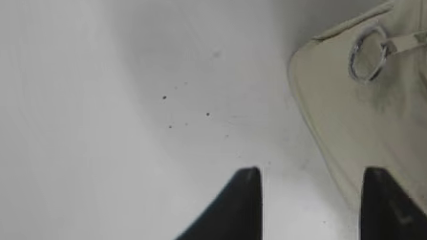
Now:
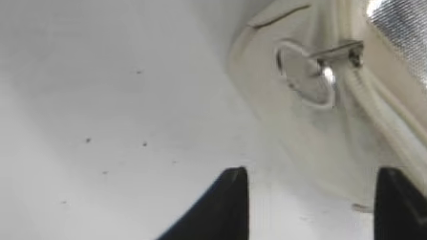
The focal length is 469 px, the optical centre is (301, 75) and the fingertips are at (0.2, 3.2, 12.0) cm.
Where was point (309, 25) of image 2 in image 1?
[391, 20]
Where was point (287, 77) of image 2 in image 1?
[355, 67]
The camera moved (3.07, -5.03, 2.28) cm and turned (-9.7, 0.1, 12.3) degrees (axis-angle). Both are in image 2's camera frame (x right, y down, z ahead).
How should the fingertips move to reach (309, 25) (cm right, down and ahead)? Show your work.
In image 1: (391, 20)
Lens distortion: small
Without the rotation = (391, 20) rotated by (9.7, -0.1, -12.3) degrees = (371, -81)
Parallax in y = -81 - 25 = -106 px
Pixels from centre = -81 - 75 = -156 px
Depth = (focal length × move down - pixels from centre × move ahead) / parallax = (469 × (-5.03) - (-156) × 2.28) / (-106) = (-2359.07 - (-355.68)) / (-106) = -2003.39 / (-106) = 18.9 cm
Right of the camera = (x - centre x) × depth / focal length = (309 - 301) × 18.9 / 469 = 0.3 cm
Down from the camera = (y - centre y) × depth / focal length = (25 - 75) × 18.9 / 469 = -2.0 cm
Offset = (right, down, depth) - fingertips = (0.3, -2.0, 18.9) - (0.2, 3.2, 12.0) = (0.1, -5.2, 6.9) cm
Between the fingers? no
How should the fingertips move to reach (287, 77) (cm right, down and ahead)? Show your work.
In image 1: (355, 67)
Lens distortion: small
Without the rotation = (355, 67) rotated by (9.7, -0.1, -12.3) degrees = (344, -24)
Parallax in y = -24 - 77 = -101 px
Pixels from centre = -24 - 75 = -99 px
Depth = (focal length × move down - pixels from centre × move ahead) / parallax = (469 × (-5.03) - (-99) × 2.28) / (-101) = (-2359.07 - (-225.72)) / (-101) = -2133.35 / (-101) = 21.1 cm
Right of the camera = (x - centre x) × depth / focal length = (287 - 301) × 21.1 / 469 = -0.6 cm
Down from the camera = (y - centre y) × depth / focal length = (77 - 75) × 21.1 / 469 = 0.1 cm
Offset = (right, down, depth) - fingertips = (-0.6, 0.1, 21.1) - (0.2, 3.2, 12.0) = (-0.8, -3.1, 9.1) cm
Between the fingers? no
